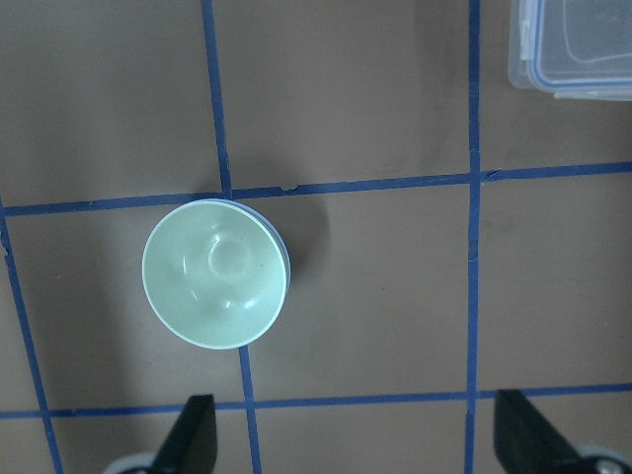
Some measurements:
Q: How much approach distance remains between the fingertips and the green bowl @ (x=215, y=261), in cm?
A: 30.4cm
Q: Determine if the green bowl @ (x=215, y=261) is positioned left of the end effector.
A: Yes
